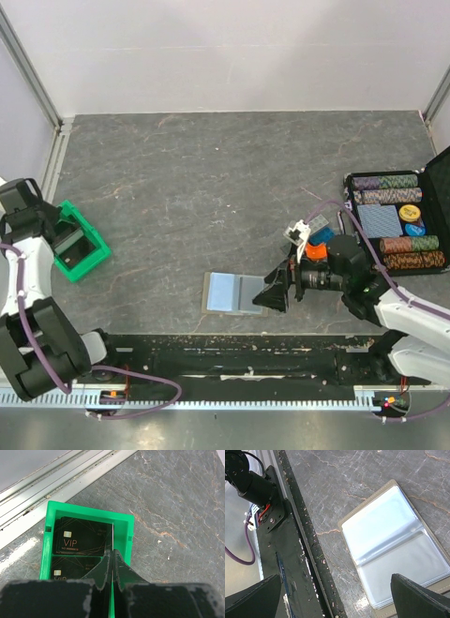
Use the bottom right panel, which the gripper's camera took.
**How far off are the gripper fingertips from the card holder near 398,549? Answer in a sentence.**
The card holder near 398,549 lies roughly 10.9 cm from the fingertips.

